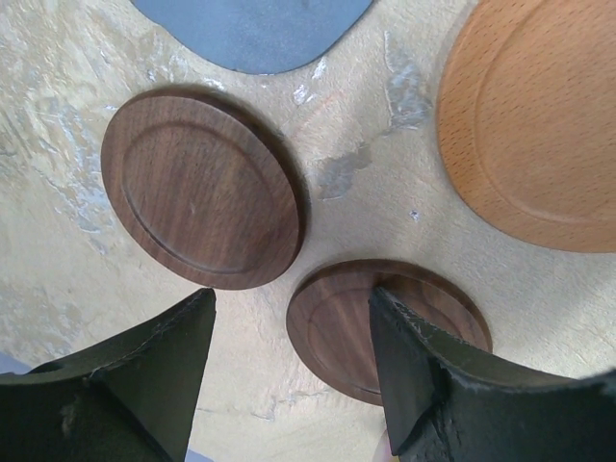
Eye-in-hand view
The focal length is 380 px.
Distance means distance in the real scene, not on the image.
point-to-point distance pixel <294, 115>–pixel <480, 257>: 8.4 centimetres
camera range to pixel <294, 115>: 12.7 centimetres
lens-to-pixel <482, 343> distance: 15.0 centimetres
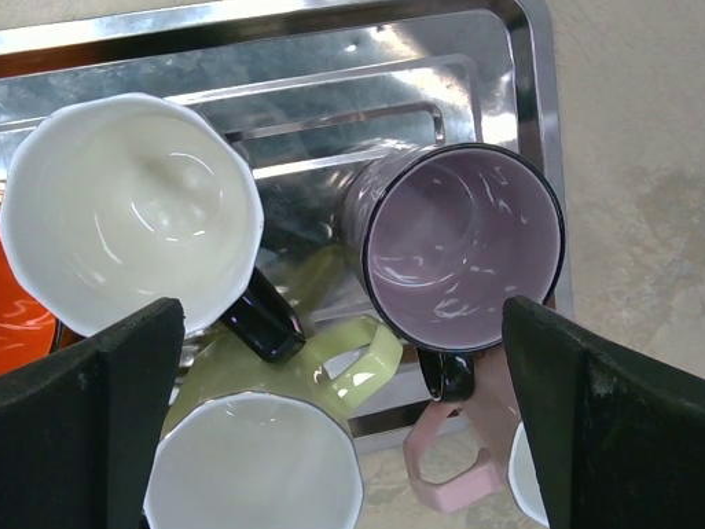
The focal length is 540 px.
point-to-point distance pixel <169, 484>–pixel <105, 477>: 11.5 centimetres
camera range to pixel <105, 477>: 10.2 centimetres
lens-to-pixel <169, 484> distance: 20.6 centimetres
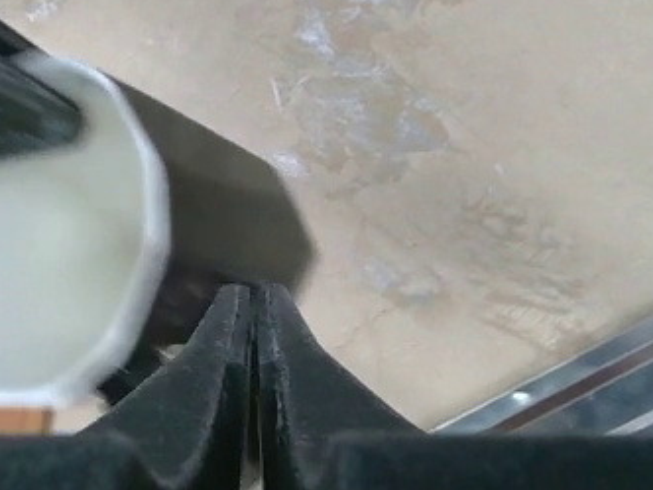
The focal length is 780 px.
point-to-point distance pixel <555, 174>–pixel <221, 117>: 17.8 centimetres
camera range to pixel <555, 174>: 40.6 centimetres
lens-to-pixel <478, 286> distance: 40.1 centimetres
